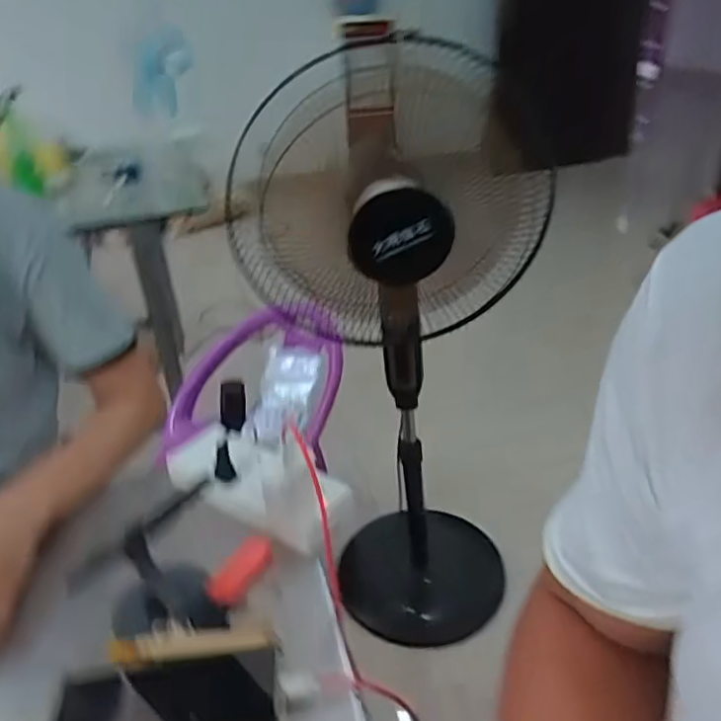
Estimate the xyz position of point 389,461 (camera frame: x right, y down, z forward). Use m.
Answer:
(0.072, 0.251, 1.592)

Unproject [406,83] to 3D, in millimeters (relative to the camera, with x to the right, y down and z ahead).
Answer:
(57, -345, 798)

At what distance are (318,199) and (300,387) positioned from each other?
0.634 metres

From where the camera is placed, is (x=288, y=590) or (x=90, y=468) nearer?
(x=288, y=590)

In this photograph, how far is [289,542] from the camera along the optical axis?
575 millimetres

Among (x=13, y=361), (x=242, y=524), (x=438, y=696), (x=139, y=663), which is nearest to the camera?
(x=139, y=663)

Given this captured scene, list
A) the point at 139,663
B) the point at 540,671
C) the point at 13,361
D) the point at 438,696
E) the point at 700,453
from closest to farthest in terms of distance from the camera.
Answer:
the point at 700,453 → the point at 540,671 → the point at 139,663 → the point at 13,361 → the point at 438,696

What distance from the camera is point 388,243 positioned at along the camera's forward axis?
806 millimetres

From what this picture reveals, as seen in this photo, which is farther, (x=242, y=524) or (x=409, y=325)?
(x=409, y=325)

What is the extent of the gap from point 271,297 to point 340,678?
578 mm

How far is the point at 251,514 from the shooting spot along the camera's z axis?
1.972 feet

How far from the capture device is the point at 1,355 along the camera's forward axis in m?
0.690

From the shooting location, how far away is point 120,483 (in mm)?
669

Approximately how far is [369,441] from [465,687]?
1.839 feet

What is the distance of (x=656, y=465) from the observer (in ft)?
0.916

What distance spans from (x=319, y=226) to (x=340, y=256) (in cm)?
10.7

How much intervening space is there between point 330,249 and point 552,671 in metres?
0.788

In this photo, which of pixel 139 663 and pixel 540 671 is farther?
pixel 139 663

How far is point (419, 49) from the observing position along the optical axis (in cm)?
72.4

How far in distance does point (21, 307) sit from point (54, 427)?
0.472 ft

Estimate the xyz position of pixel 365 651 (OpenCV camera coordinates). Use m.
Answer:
(0.011, 0.572, 1.261)

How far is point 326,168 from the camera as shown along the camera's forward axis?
85.1 centimetres

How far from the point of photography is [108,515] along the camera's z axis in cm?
64.4
